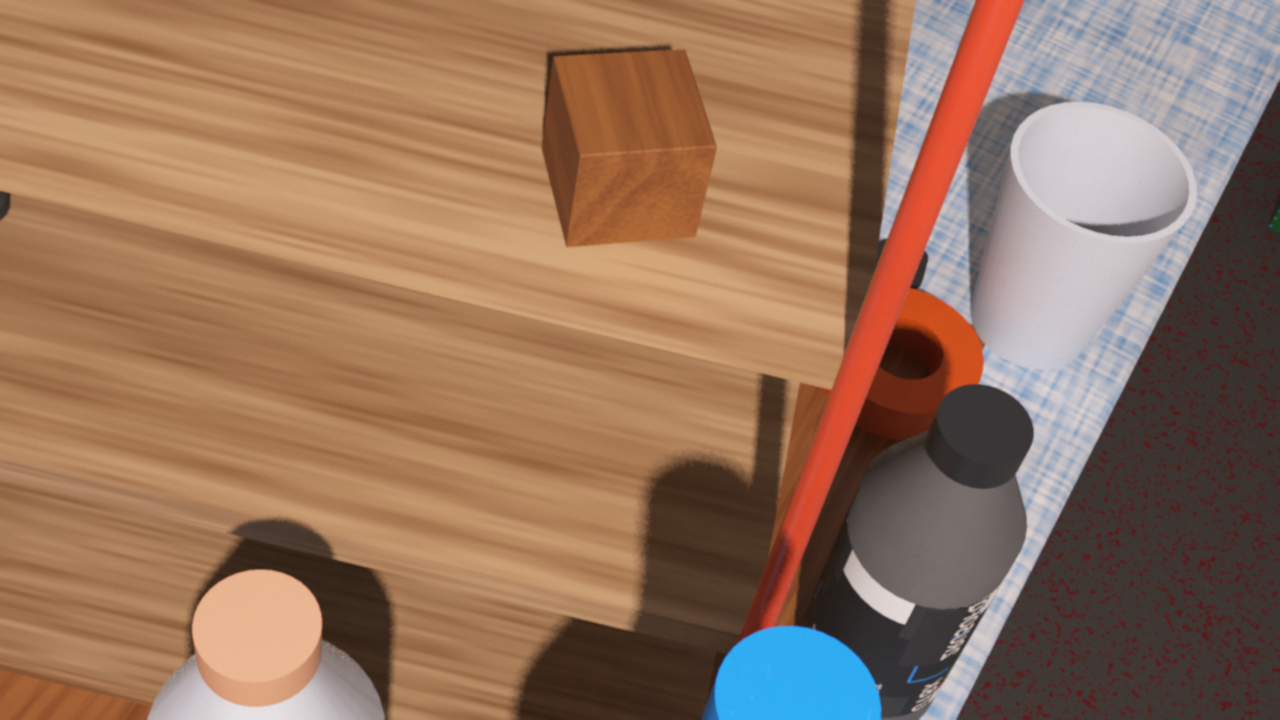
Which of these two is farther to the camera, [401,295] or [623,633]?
[623,633]

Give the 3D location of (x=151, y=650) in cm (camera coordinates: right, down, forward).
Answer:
(-16.9, 10.1, 61.8)

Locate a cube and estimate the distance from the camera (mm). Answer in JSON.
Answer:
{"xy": [627, 147], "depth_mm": 387}

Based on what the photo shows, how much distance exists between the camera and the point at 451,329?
55.5 cm

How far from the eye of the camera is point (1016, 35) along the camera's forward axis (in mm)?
892

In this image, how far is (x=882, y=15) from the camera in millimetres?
471

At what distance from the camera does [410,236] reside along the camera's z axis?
1.326 feet

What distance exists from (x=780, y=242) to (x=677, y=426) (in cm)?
13.6

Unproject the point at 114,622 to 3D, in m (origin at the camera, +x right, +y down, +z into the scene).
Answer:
(-0.183, 0.092, 0.623)

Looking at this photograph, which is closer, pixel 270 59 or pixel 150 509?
pixel 270 59

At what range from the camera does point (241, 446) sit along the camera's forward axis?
0.519 meters

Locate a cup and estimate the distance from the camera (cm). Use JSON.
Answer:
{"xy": [1058, 261], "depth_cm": 69.9}

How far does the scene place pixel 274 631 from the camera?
423mm

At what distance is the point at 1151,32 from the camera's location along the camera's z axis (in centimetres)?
90.8

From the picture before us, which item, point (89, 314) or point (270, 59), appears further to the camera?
point (89, 314)

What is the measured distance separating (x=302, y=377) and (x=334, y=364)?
0.035 feet

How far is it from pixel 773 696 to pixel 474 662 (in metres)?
0.329

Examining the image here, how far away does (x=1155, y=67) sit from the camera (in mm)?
892

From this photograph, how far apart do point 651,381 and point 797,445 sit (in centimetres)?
18.3
